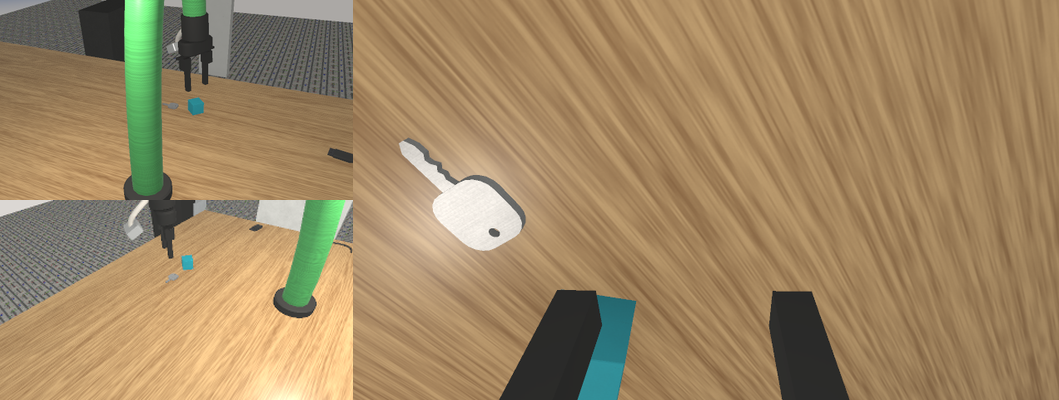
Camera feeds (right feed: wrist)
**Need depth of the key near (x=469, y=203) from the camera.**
13.1 cm

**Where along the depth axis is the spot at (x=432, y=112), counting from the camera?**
11.9 cm

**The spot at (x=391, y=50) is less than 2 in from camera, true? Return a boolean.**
False

